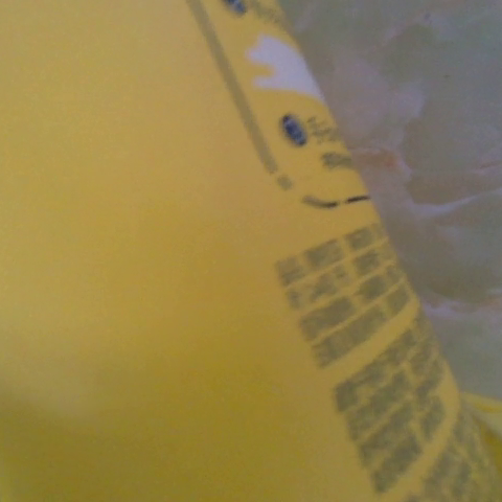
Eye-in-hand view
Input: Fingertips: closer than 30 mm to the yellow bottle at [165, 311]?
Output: No
